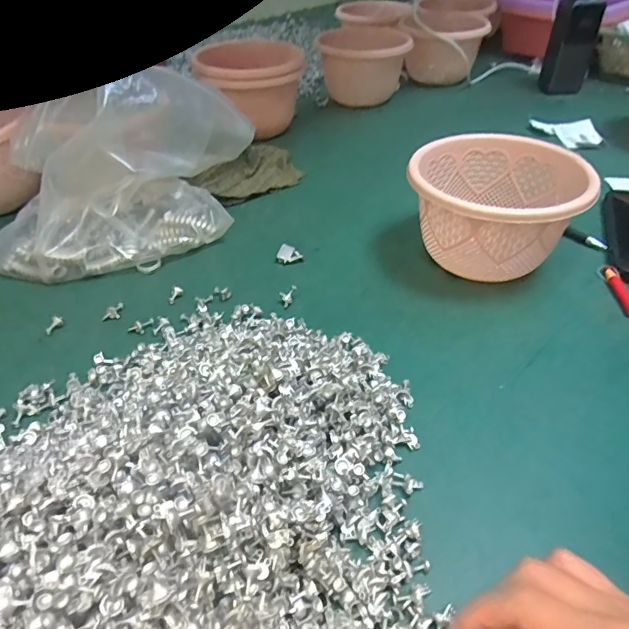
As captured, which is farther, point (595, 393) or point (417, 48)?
point (417, 48)

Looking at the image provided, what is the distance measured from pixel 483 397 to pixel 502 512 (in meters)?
0.080

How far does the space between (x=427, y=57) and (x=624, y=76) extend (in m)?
0.298

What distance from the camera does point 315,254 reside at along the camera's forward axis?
1.510ft

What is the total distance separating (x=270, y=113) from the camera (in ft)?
2.072

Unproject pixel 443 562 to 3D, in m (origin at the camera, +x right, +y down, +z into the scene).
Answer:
(0.067, 0.130, 0.251)

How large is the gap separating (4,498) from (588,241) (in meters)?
0.486

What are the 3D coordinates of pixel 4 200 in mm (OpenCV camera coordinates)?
(-324, -119, 501)

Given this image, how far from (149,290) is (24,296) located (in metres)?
0.108

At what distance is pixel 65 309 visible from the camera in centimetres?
40.7

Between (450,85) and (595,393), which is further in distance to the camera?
(450,85)

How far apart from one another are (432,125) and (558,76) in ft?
0.746

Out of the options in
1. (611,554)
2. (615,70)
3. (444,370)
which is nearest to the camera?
(611,554)

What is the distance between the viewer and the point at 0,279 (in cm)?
44.0

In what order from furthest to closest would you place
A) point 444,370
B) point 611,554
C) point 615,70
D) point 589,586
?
point 615,70 > point 444,370 > point 611,554 > point 589,586

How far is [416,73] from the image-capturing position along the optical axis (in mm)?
789

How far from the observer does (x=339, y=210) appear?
51.3 cm

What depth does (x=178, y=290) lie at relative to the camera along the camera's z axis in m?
0.416

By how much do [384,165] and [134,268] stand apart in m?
0.306

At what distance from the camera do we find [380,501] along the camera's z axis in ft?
0.904

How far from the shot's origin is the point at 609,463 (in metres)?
0.293

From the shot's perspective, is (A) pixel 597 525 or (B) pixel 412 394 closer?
(A) pixel 597 525

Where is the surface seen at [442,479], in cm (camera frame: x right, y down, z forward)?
(7.6, 9.8, 28.4)
